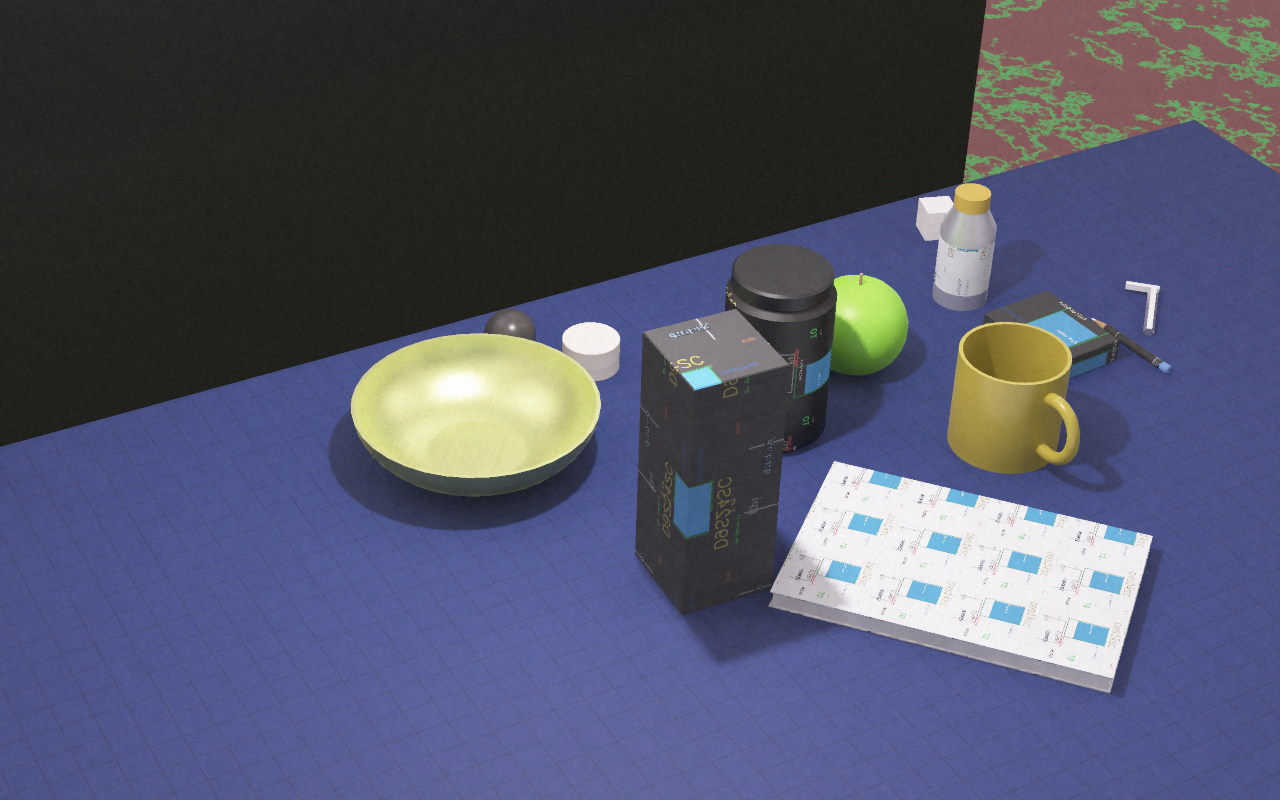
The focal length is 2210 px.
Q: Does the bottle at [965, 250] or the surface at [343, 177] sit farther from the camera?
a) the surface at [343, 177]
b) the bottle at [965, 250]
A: a
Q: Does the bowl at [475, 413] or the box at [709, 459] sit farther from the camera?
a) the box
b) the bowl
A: b
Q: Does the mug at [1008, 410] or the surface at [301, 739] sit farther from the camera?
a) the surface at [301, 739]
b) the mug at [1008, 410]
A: b
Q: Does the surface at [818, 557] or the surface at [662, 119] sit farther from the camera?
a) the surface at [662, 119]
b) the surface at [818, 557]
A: a
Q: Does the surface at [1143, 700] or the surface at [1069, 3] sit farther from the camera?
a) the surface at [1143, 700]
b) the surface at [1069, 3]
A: b
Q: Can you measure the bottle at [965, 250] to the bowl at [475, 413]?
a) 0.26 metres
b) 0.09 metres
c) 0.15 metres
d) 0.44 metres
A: d
